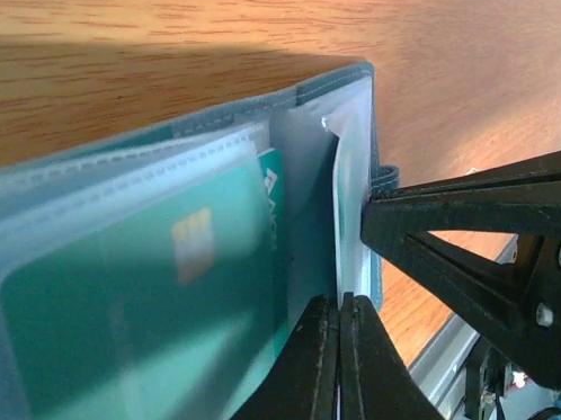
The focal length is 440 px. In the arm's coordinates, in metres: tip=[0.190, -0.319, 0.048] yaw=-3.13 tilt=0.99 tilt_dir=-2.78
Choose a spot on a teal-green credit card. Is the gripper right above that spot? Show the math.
Teal-green credit card: at (145, 328)
Going straight down, the gripper lands at: (251, 287)
Error right in the picture ≈ -0.029 m
Error up in the picture ≈ 0.001 m
Picture right, in the arm's axes = (cos(yaw), sin(yaw)) = (cos(-3.13), sin(-3.13)) = (-1.000, -0.012)
Picture up, in the arm's axes = (-sin(yaw), cos(yaw)) = (0.012, -1.000)
Move = error right × picture right + error up × picture up = -0.029 × (-1.000, -0.012) + 0.001 × (0.012, -1.000) = (0.029, -0.001) m
New position = tip + move = (0.190, -0.319) + (0.029, -0.001) = (0.219, -0.320) m
Distance to move = √(0.029² + (-0.001)²) = 0.029 m
Lined up (within 0.02 m)? 0.029 ≥ 0.02, so no
